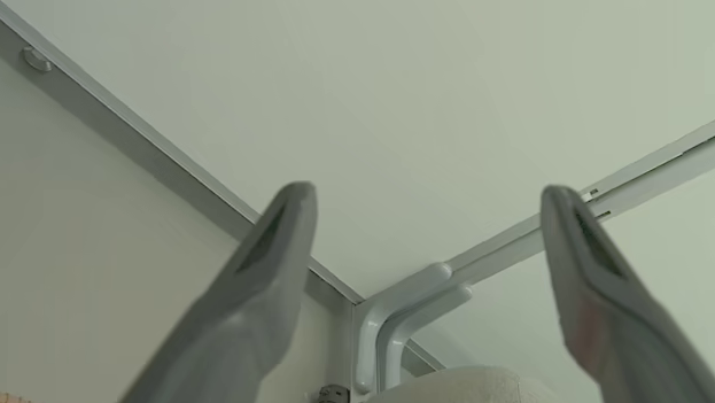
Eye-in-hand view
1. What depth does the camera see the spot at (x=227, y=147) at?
758 millimeters
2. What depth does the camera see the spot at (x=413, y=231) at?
854 millimeters
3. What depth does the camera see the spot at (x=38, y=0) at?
632 millimeters
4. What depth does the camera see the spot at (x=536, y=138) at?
739 millimeters
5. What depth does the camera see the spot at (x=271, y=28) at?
647 millimeters
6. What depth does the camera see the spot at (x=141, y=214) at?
763 millimeters
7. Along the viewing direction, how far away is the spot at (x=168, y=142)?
754 millimeters
